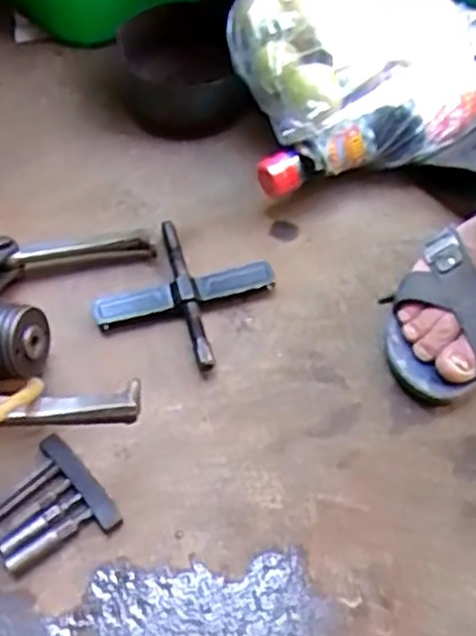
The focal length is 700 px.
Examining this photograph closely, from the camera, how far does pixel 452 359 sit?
490mm

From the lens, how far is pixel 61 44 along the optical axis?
660 mm

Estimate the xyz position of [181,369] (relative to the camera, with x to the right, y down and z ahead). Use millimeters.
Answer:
(-41, 38, 521)

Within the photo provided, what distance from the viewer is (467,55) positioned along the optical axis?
574 mm

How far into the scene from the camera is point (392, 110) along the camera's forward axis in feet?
1.841

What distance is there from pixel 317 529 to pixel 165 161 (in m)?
0.339

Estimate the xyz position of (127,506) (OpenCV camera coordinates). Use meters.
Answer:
(-0.073, 0.125, 0.479)

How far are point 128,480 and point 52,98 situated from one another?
0.354 metres

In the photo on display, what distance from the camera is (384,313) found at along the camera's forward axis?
53.9cm

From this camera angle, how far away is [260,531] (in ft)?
1.533

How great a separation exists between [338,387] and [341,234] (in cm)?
13.9

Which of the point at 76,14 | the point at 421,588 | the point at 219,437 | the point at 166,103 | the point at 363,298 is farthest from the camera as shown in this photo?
the point at 76,14

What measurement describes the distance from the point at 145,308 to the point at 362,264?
179mm

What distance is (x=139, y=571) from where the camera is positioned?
18.15 inches

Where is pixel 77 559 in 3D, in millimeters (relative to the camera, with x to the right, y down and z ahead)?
(-102, 154, 464)

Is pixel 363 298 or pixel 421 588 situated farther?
pixel 363 298

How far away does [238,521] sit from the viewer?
46.9 centimetres

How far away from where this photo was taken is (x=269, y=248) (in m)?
0.583

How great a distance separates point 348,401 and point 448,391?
72 millimetres

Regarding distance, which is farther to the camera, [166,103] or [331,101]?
[166,103]

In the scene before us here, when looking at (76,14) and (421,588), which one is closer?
(421,588)

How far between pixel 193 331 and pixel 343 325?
0.116 metres

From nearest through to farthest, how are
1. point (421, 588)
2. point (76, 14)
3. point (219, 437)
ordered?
point (421, 588), point (219, 437), point (76, 14)
